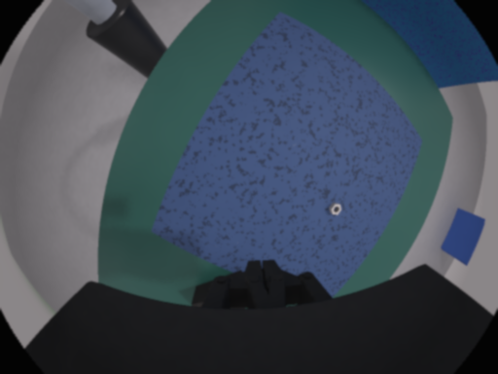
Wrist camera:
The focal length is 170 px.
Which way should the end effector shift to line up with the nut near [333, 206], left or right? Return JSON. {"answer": "right"}
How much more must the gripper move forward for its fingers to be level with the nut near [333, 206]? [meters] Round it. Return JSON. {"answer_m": 0.10}
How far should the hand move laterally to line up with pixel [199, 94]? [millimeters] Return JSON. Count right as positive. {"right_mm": -56}
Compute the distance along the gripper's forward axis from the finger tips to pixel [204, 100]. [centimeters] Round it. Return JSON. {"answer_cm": 9}
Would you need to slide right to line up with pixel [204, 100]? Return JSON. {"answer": false}
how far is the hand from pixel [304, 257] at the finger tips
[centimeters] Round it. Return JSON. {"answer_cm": 14}
